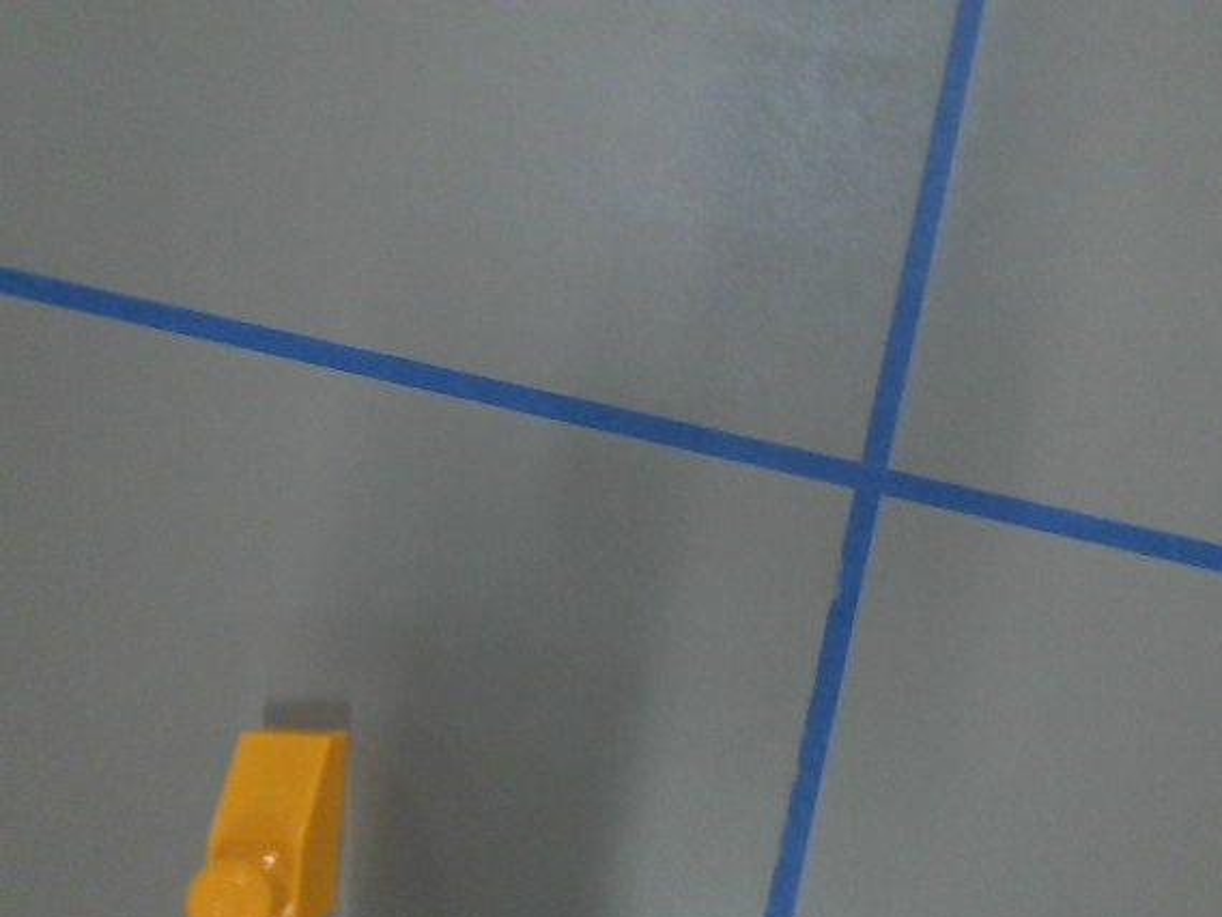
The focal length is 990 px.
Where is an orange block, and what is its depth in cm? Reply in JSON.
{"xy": [265, 883], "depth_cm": 30.4}
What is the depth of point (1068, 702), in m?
0.361
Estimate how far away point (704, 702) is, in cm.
36.0
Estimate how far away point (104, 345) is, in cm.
37.1
